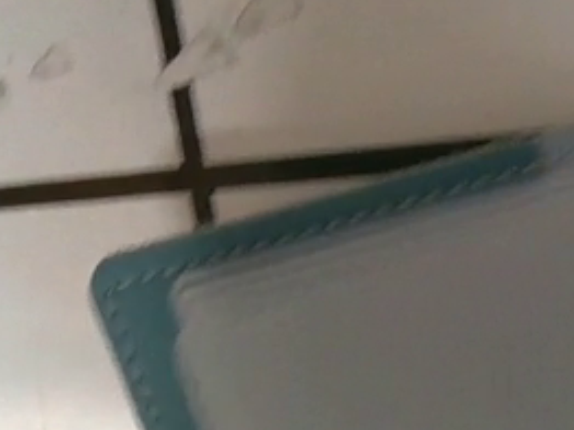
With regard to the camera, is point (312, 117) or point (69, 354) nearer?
point (312, 117)

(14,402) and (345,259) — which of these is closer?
(345,259)

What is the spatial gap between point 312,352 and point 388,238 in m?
0.018

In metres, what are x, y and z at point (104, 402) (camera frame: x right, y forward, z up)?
(-0.030, 0.146, -0.031)

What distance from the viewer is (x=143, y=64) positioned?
0.424 feet

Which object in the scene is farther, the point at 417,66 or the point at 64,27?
the point at 64,27

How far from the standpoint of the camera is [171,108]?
5.06 inches

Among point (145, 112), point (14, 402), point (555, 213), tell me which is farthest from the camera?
point (14, 402)

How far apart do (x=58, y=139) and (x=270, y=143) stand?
0.117 feet

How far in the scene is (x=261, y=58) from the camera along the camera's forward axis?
0.121 meters

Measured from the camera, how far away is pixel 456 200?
105 millimetres

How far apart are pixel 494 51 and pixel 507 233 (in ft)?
0.072

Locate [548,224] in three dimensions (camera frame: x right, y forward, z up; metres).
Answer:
(0.032, 0.104, -0.001)

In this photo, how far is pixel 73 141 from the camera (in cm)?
13.8

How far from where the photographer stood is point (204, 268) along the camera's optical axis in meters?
0.113

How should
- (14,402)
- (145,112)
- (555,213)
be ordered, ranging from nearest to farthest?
(555,213)
(145,112)
(14,402)

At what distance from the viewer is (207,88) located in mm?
125

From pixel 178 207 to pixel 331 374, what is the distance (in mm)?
38

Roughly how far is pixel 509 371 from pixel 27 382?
0.087 meters

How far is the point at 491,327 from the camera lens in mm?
106

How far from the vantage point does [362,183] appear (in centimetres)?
11.8

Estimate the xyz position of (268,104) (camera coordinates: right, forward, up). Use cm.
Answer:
(-0.2, 12.2, 1.5)
